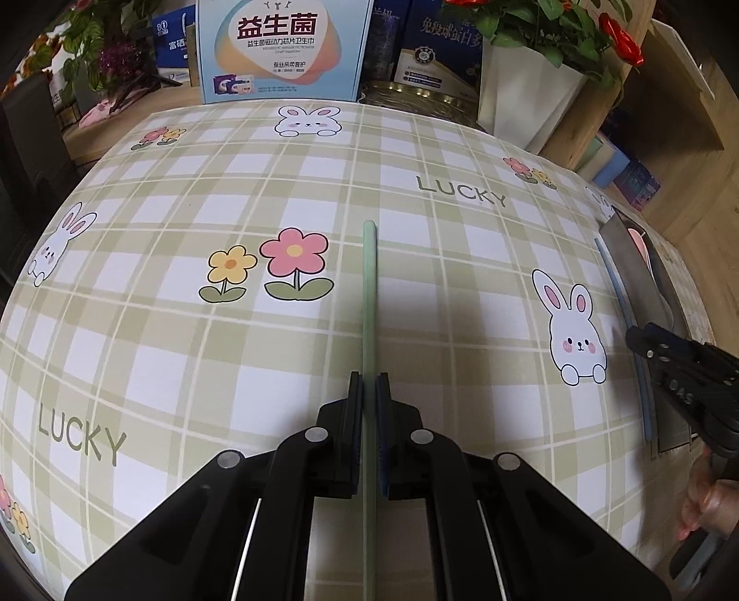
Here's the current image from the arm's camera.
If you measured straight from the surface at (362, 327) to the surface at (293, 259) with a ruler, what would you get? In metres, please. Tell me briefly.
The distance separating the surface at (362, 327) and the surface at (293, 259) is roughly 0.058 metres.
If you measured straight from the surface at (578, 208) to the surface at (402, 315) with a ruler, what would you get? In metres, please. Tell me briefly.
The distance separating the surface at (578, 208) and the surface at (402, 315) is roughly 0.314 metres.
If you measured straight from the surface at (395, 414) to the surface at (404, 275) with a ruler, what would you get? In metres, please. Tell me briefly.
The distance separating the surface at (395, 414) and the surface at (404, 275) is roughly 0.097 metres.
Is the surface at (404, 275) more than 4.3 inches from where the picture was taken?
Yep
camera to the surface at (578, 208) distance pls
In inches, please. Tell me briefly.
The distance from the camera to the surface at (578, 208) is 11.0 inches.
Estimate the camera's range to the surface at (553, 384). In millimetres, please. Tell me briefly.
The range from the camera to the surface at (553, 384) is 148 millimetres.
